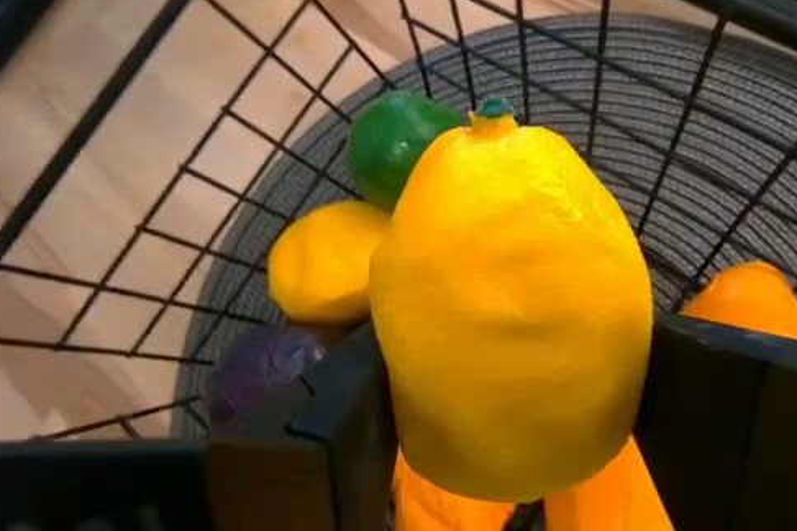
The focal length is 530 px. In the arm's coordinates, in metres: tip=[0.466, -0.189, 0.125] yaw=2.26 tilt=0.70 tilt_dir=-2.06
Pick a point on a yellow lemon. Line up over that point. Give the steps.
Yellow lemon: at (515, 318)
Where the gripper would land: (508, 327)
Gap right in the picture ≈ 0.008 m
Gap up in the picture ≈ -0.003 m
Picture right, in the arm's axes = (cos(yaw), sin(yaw)) = (cos(2.26), sin(2.26)) = (-0.636, 0.772)
Picture up, in the arm's axes = (-sin(yaw), cos(yaw)) = (-0.772, -0.636)
Move = gap right × picture right + gap up × picture up = 0.008 × (-0.636, 0.772) + (-0.003) × (-0.772, -0.636) = (-0.003, 0.008) m
Target = tip + move = (0.466, -0.189) + (-0.003, 0.008) = (0.463, -0.181) m
Distance to move = √((-0.003)² + 0.008²) = 0.009 m
Lined up before the move (within 0.02 m)? 0.009 < 0.02, so yes
